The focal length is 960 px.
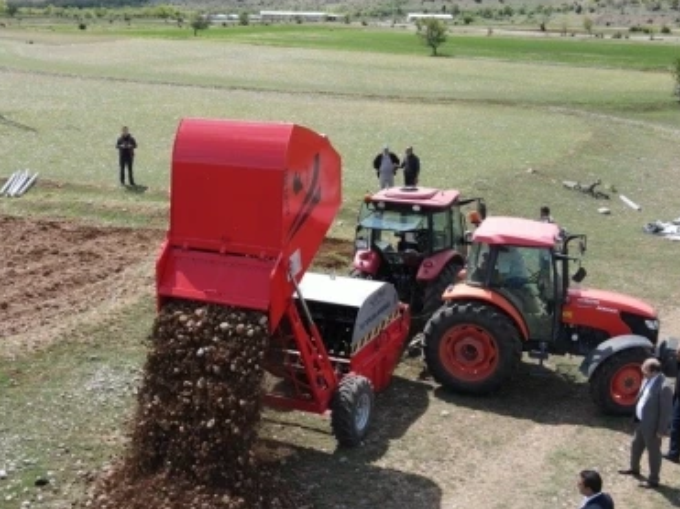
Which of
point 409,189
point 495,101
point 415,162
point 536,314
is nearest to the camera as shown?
point 536,314

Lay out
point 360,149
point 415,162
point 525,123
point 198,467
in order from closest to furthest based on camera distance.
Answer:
point 198,467
point 415,162
point 360,149
point 525,123

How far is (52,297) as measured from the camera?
17.1 metres

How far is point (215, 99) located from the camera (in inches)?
1937

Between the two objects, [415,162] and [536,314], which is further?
[415,162]

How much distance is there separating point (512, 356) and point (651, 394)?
263 centimetres

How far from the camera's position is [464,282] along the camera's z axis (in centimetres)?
1415

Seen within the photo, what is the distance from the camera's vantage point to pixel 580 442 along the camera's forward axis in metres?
12.6

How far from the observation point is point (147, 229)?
22281 millimetres

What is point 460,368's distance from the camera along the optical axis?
13.8 metres

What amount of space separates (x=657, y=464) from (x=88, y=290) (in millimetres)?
10535

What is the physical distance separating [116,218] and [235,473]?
14.3 metres

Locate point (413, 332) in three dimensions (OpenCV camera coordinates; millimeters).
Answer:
(1238, 1319, 16217)

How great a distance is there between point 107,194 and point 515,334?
15.5 meters

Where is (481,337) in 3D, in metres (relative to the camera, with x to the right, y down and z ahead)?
(2.01, 1.19, 13.68)

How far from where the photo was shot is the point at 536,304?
13.9 m

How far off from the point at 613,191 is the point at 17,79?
38126mm

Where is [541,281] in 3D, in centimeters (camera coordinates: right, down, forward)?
(291, 38, 1388)

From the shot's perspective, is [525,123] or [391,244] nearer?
[391,244]

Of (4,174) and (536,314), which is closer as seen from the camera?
(536,314)

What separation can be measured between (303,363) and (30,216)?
13762mm

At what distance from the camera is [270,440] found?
39.9 feet

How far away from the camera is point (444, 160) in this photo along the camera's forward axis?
32.3m
